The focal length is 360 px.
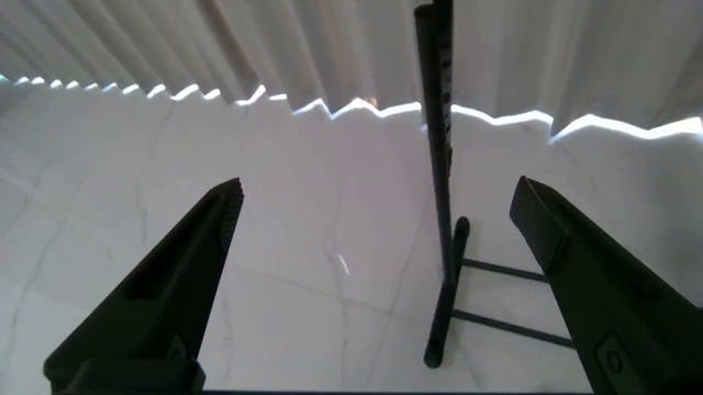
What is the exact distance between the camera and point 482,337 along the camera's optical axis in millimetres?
854

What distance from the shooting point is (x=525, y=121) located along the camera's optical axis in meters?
1.145

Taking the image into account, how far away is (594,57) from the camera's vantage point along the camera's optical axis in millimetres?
925

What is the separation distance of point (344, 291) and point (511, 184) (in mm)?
568

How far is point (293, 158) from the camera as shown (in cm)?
132.6

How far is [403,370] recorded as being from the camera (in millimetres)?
862

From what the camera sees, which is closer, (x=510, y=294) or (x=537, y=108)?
(x=510, y=294)

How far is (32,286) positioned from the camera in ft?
4.322

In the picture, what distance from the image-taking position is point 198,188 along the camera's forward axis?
1.358m

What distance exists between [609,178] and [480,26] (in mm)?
551

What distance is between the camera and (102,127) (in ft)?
5.730

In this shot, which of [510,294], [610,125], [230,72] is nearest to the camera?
[510,294]

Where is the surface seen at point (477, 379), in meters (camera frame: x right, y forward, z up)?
(0.293, 0.812, -0.415)

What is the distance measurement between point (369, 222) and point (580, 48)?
0.728 metres

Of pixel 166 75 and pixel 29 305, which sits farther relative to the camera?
pixel 166 75

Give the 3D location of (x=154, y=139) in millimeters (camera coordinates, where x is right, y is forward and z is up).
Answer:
(-872, 1594, 261)

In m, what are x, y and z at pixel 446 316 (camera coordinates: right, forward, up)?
(0.240, 0.880, -0.292)

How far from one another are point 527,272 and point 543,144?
1.394 feet

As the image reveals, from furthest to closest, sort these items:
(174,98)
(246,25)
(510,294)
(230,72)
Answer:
(174,98) → (230,72) → (246,25) → (510,294)

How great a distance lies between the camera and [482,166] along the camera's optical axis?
43.77 inches

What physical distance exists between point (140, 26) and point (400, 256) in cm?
140.4

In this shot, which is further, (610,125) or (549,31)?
(610,125)

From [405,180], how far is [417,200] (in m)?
0.084
